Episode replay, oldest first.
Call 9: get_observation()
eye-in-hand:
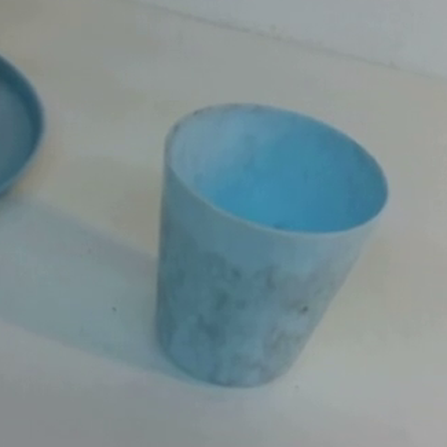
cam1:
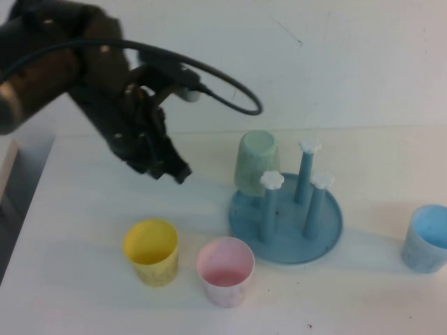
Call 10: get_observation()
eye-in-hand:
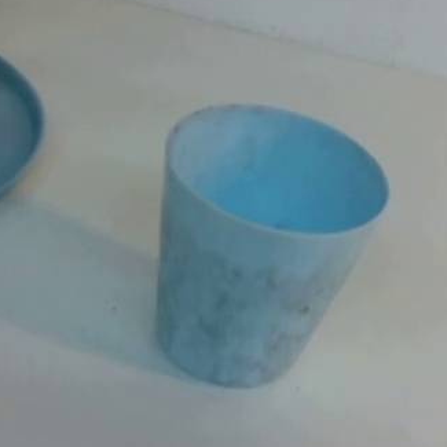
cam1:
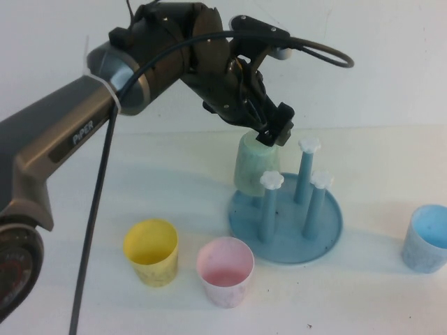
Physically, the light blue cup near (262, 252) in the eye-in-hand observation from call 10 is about 10.5 cm in length.
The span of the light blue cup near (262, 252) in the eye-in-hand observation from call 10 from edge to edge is 6.9 cm.
